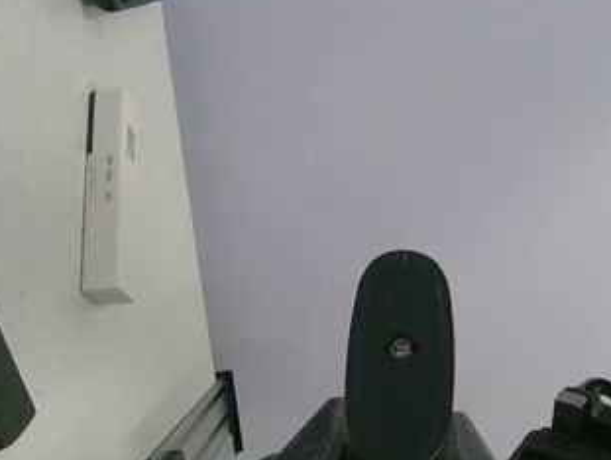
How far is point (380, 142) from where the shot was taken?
81.5 centimetres

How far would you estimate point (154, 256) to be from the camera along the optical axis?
26.34 inches

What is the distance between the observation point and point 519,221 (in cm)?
80.8

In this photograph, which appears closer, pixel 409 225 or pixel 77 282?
pixel 77 282

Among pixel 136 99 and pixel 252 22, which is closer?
pixel 136 99

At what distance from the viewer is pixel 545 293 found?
813mm

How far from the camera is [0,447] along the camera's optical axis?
385 mm

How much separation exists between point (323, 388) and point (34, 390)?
1.468 feet

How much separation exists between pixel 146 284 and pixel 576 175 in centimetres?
45.2

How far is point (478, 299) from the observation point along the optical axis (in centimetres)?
82.0

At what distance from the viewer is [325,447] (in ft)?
0.372

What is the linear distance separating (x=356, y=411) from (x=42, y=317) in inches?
15.51

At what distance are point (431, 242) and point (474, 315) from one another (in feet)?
0.304

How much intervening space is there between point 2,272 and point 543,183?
0.559m

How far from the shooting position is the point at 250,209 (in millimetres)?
834

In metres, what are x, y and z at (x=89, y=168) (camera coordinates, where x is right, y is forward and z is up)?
(-0.141, 0.551, 0.039)

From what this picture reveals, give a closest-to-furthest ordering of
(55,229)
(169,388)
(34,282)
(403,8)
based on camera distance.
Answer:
(34,282)
(55,229)
(169,388)
(403,8)

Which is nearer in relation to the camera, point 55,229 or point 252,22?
point 55,229

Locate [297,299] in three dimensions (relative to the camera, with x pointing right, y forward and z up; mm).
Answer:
(-7, 838, -75)

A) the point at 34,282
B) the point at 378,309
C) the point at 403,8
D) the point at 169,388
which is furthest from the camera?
the point at 403,8

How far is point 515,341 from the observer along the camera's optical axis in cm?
82.1

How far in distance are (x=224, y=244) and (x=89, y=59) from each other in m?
0.293

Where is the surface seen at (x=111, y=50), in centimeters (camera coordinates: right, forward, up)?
(-14.3, 63.1, 13.3)
